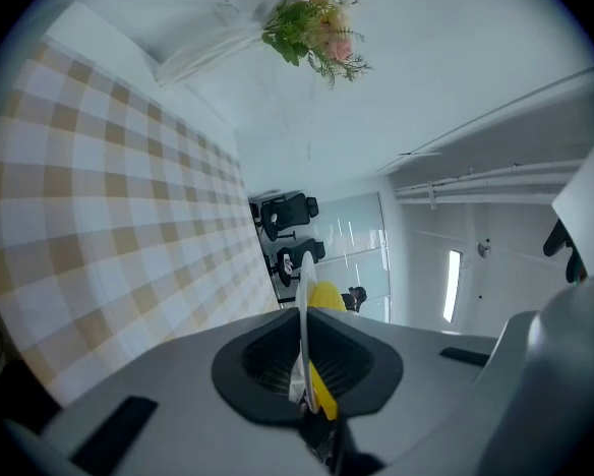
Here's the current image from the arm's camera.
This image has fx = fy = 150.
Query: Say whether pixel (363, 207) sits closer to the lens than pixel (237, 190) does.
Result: No.
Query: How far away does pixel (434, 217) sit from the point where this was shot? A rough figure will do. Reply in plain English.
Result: Maybe 7 feet.
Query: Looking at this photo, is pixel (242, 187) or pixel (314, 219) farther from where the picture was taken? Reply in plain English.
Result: Pixel (314, 219) lies farther out.
